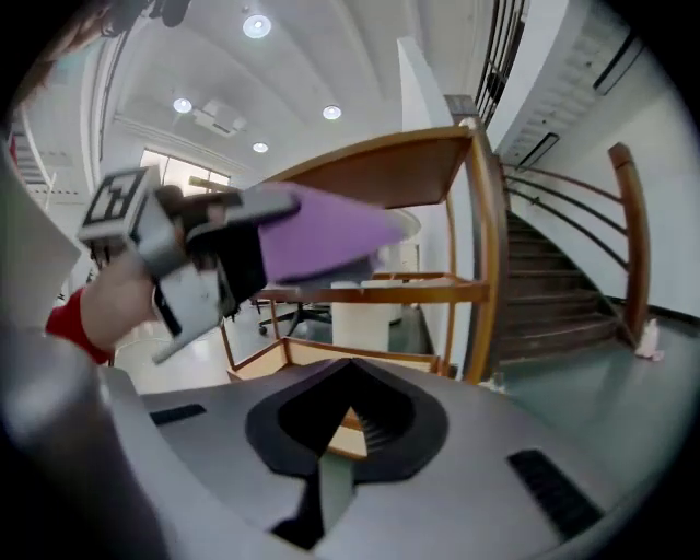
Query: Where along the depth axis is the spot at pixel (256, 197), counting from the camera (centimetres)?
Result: Roughly 12.2 cm from the viewpoint.
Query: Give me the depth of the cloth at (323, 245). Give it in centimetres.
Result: Its depth is about 14.6 cm.
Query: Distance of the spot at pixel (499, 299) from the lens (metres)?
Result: Approximately 0.468 m.
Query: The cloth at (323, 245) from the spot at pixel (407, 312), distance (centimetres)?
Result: About 158.5 cm, straight-line.
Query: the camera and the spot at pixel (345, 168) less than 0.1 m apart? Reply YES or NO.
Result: NO.
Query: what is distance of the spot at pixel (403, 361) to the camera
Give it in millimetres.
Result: Looks like 486 mm.
